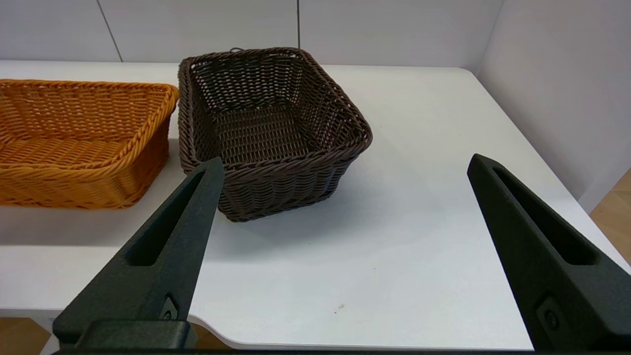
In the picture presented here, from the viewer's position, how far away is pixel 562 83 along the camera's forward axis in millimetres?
471

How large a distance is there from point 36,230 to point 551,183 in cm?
62.5

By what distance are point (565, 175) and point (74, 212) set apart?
0.653m

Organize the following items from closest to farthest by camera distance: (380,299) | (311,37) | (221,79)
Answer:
(380,299), (221,79), (311,37)

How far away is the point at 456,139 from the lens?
49.4cm

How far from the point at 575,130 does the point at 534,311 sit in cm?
48.6

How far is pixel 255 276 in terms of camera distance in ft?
1.003

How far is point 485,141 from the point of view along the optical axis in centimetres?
49.3

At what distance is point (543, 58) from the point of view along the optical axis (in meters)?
0.513

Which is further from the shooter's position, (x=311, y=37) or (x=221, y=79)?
(x=311, y=37)

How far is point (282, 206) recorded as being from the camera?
0.363m

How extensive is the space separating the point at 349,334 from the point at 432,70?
625 millimetres

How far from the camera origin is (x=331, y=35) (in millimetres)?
683

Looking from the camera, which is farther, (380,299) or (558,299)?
(380,299)

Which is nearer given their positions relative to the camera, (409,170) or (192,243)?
(192,243)

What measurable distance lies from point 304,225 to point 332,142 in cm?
11.7

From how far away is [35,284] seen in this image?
0.978 ft

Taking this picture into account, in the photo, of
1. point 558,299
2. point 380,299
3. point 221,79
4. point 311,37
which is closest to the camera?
point 558,299

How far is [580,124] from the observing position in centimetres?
43.6

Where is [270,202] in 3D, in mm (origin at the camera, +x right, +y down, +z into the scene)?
(-49, 25, 350)

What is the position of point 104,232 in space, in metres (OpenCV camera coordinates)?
(-0.232, 0.058, 0.346)

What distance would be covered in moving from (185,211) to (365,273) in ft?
0.815

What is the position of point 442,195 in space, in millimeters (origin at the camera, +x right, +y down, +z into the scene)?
(158, 19, 396)
